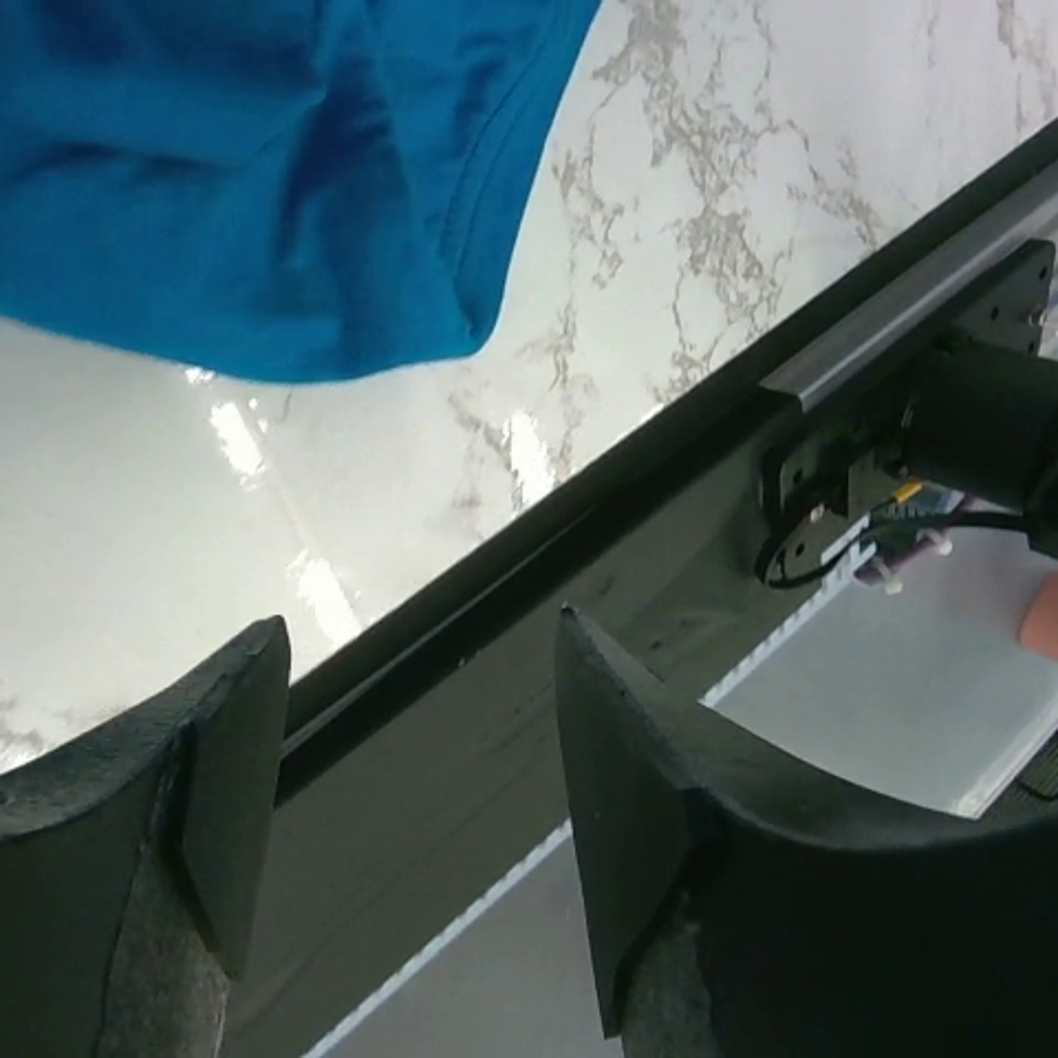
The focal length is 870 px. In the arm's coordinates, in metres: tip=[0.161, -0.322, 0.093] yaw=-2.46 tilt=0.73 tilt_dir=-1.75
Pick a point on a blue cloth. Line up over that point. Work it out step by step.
Blue cloth: at (254, 188)
Spot straight below the gripper: (223, 489)
Error right in the image ~ 0.010 m
Error up in the image ~ 0.070 m
Image right, in the arm's axes = (cos(yaw), sin(yaw)) = (cos(-2.46), sin(-2.46)) = (-0.777, -0.630)
Image up, in the arm's axes = (-sin(yaw), cos(yaw)) = (0.630, -0.777)
Move = error right * image right + error up * image up = 0.010 * (-0.777, -0.630) + 0.070 * (0.630, -0.777) = (0.036, -0.061) m
Goal = tip + move = (0.161, -0.322) + (0.036, -0.061) = (0.197, -0.383) m
Length of the move = sqrt(0.036**2 + (-0.061)**2) = 0.071 m
Lined up already (within 0.02 m)? 0.071 >= 0.02, so no
